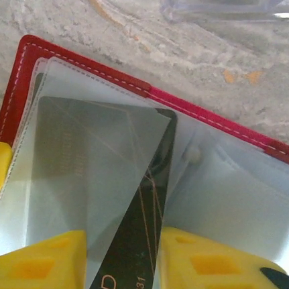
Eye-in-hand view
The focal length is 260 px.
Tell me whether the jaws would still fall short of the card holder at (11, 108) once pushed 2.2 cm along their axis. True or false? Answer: True
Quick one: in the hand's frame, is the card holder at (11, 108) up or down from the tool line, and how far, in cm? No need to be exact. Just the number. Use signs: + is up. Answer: 4
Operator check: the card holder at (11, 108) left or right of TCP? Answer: left
